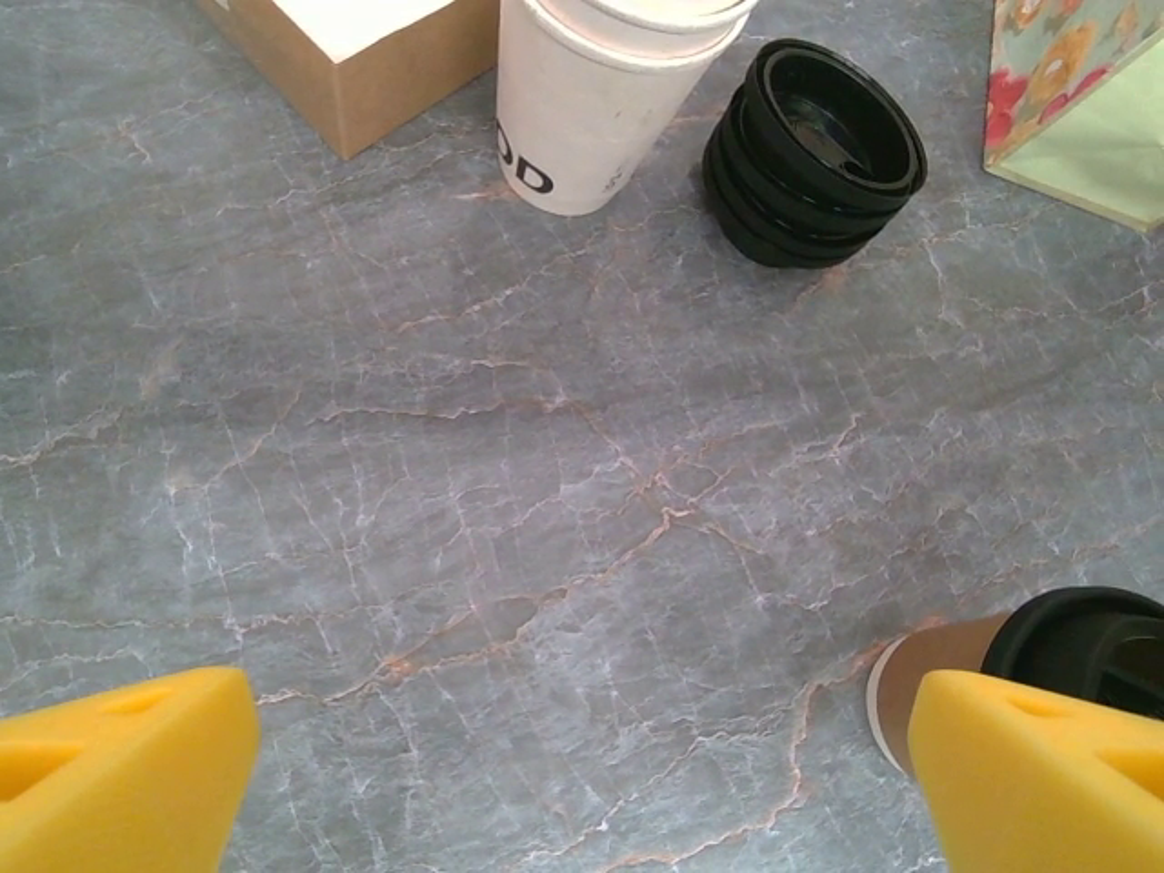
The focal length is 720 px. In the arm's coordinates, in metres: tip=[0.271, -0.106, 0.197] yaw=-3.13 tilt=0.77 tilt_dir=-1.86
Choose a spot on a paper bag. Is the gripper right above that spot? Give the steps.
Paper bag: pixel (1077, 64)
Spot straight below the gripper: (456, 662)
Gap right in the picture ≈ 0.285 m
Gap up in the picture ≈ 0.274 m
Picture right, in the arm's axes = (cos(yaw), sin(yaw)) = (cos(-3.13), sin(-3.13)) = (-1.000, -0.012)
Picture up, in the arm's axes = (-sin(yaw), cos(yaw)) = (0.012, -1.000)
Move = gap right * picture right + gap up * picture up = 0.285 * (-1.000, -0.012) + 0.274 * (0.012, -1.000) = (-0.282, -0.277) m
Goal = tip + move = (0.271, -0.106) + (-0.282, -0.277) = (-0.011, -0.383) m
Length of the move = sqrt((-0.282)^2 + (-0.277)^2) = 0.395 m
Lined up (within 0.02 m)? 0.395 >= 0.02, so no
